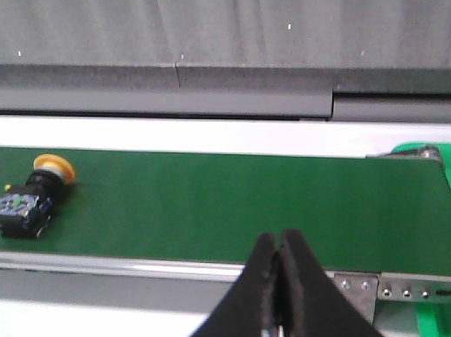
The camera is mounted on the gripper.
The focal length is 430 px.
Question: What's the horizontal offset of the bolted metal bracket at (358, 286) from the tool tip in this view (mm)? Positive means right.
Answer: +60

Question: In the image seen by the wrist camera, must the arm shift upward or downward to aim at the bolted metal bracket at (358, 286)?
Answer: down

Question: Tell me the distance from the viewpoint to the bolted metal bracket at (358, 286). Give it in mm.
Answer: 334

